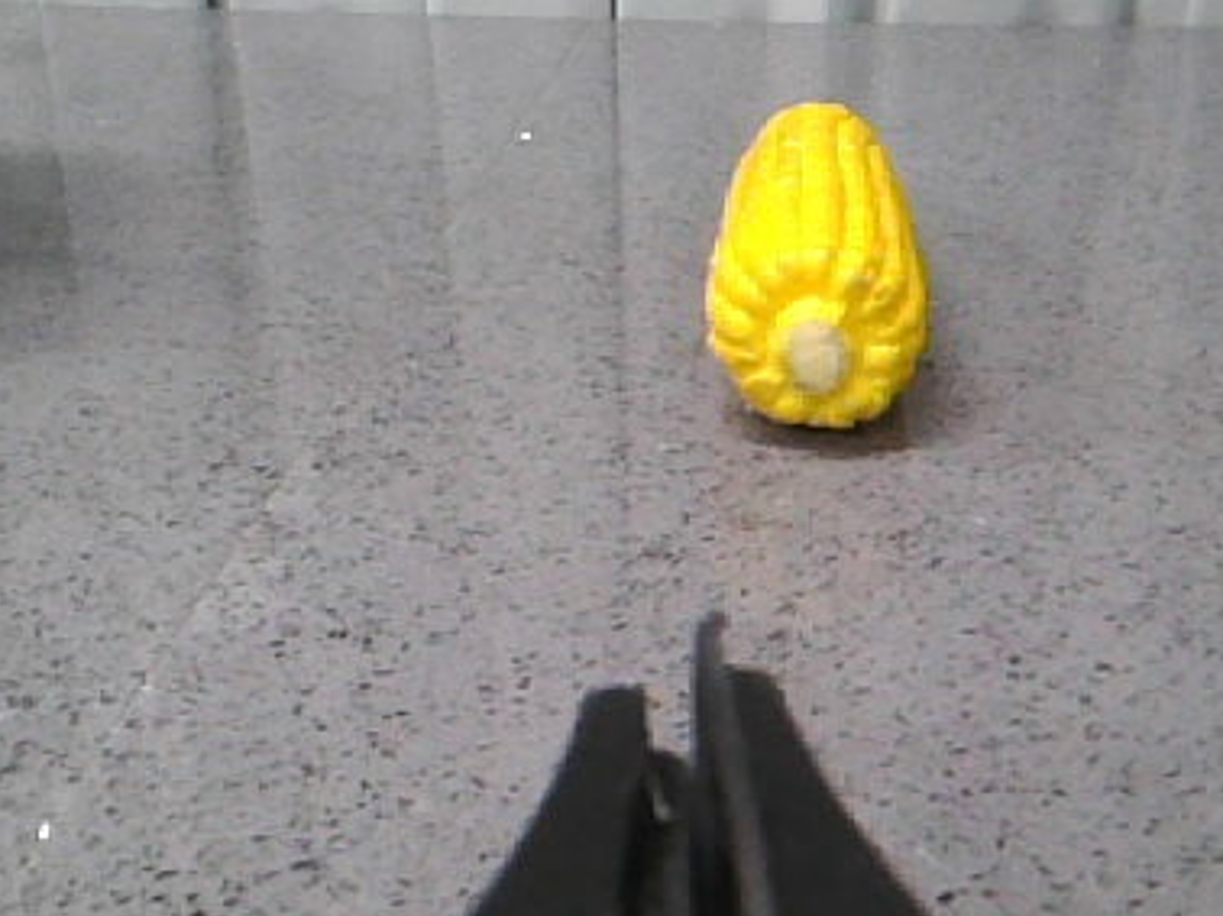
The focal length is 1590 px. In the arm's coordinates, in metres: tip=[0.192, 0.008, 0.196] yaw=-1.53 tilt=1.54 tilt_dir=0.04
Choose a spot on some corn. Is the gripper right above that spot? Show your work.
Corn: at (820, 267)
Going straight down, the gripper lands: below the image
Offset right in the image ≈ 0.029 m
Offset up in the image ≈ 0.224 m
Image right, in the arm's axes = (cos(yaw), sin(yaw)) = (cos(-1.53), sin(-1.53)) = (0.041, -0.999)
Image up, in the arm's axes = (-sin(yaw), cos(yaw)) = (0.999, 0.041)
Move = offset right · image right + offset up · image up = 0.029 · (0.041, -0.999) + 0.224 · (0.999, 0.041) = (0.225, -0.020) m
Goal = tip + move = (0.192, 0.008) + (0.225, -0.020) = (0.417, -0.012) m
Length of the move = √(0.225² + (-0.020)²) = 0.226 m
Lined up (within 0.02 m)? 0.226 ≥ 0.02, so no
